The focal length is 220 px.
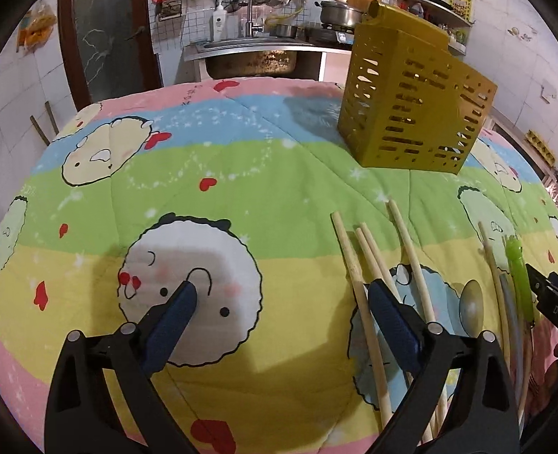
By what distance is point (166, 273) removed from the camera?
120 mm

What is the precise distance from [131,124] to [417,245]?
0.35m

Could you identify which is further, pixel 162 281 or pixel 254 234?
pixel 254 234

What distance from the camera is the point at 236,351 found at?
0.321 feet

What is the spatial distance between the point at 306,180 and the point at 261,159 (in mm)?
44

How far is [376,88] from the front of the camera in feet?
0.45

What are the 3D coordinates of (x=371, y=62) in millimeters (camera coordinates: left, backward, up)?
(-76, -133, 135)

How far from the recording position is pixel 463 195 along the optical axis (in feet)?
0.56

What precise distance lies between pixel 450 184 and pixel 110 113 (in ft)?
1.65

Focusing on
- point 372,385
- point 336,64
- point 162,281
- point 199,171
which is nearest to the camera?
point 372,385

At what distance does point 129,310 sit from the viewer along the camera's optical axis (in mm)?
103

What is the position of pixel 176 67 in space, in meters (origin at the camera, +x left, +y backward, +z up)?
(0.644, -1.002, 0.991)

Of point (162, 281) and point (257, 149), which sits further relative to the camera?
point (257, 149)

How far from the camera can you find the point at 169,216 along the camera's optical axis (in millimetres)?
144

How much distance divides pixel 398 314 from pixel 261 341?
67 millimetres

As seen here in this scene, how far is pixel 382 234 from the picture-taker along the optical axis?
0.14 m

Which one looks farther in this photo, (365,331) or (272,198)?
(272,198)

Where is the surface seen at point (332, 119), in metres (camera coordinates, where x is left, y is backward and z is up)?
(-0.063, -0.232, 0.126)

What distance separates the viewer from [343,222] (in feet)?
0.48

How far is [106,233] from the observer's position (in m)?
0.13

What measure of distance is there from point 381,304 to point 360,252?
0.04 m

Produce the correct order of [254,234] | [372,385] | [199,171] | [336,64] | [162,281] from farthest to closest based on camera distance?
[336,64] > [199,171] > [254,234] > [162,281] > [372,385]

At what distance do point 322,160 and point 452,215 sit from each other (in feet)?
0.43
